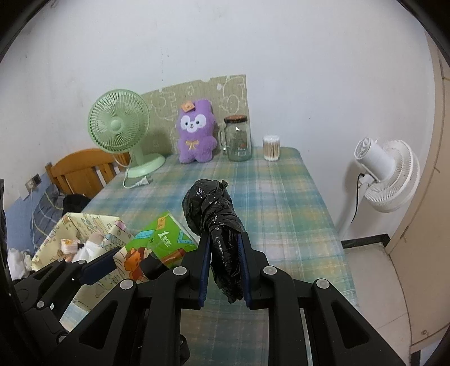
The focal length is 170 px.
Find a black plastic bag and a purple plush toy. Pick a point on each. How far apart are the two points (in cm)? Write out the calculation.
Black plastic bag: at (208, 210), depth ≈ 12.0 cm
Purple plush toy: at (197, 142), depth ≈ 54.4 cm
Gap across the image ≈ 19.1 cm
Depth gap = 54.4 − 12.0 = 42.4 cm
Straight-line distance = √(gap across the image² + depth gap²) = √(19.1² + 42.4²) = 46.5 cm
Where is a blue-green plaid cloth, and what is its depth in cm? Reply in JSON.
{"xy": [278, 203], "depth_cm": 35.9}
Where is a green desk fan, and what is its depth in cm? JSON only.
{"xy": [119, 117], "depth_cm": 41.5}
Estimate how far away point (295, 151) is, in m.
0.568
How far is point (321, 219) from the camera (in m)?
0.300
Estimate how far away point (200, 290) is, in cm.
7.0
